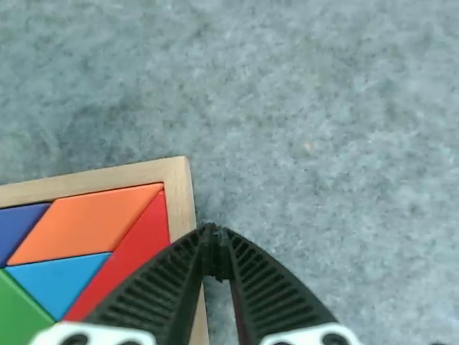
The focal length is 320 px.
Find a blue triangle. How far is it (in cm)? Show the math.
Position in the image: (54, 282)
Edges: (57, 259), (65, 312)
Size in pixels = √((65 − 57)² + (312 − 259)²) = 54 px
Actual size ≈ 2.1 cm
Depth = focal length × actual size / size in pixels = 320 × 2.1 / 54 = 12.4 cm
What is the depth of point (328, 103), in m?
0.139
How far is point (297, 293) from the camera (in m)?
0.089
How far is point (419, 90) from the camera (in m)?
0.135
